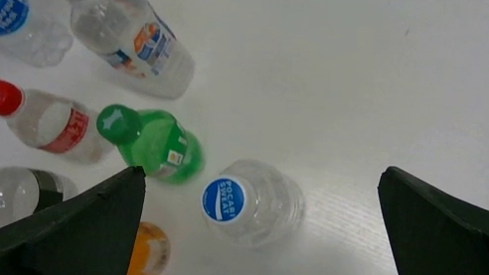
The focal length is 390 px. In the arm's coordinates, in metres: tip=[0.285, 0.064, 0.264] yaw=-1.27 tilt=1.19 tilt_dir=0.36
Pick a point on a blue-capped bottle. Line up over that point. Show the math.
Blue-capped bottle: pixel (249, 202)
Where the gripper would land: (306, 225)
Offset right in the image ≈ -0.021 m
Offset up in the image ≈ 0.001 m
Image right, in the arm's axes = (cos(yaw), sin(yaw)) = (cos(-1.27), sin(-1.27)) = (0.296, -0.955)
Image up, in the arm's axes = (-sin(yaw), cos(yaw)) = (0.955, 0.296)
Move = offset right × image right + offset up × image up = -0.021 × (0.296, -0.955) + 0.001 × (0.955, 0.296) = (-0.005, 0.020) m
Goal = tip + move = (0.285, 0.064) + (-0.005, 0.020) = (0.280, 0.084) m
Length of the move = √((-0.005)² + 0.020²) = 0.021 m
Lined up already (within 0.02 m)? 0.021 ≥ 0.02, so no
